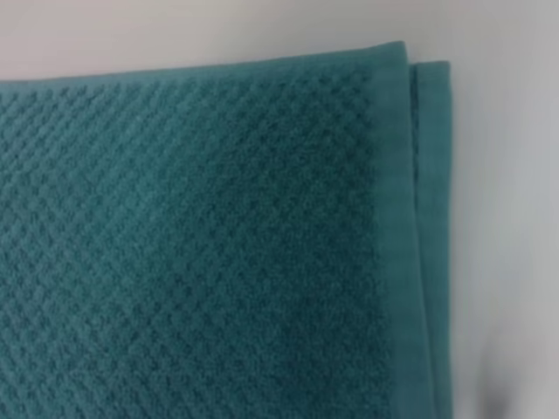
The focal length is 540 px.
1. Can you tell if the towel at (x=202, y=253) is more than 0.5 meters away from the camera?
No.
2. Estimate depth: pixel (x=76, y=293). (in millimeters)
218 millimeters.
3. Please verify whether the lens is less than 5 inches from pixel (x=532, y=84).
No.
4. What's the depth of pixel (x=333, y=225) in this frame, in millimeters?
211 millimeters.
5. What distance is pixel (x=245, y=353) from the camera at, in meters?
0.207 meters.
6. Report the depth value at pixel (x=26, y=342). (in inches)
8.6 inches.
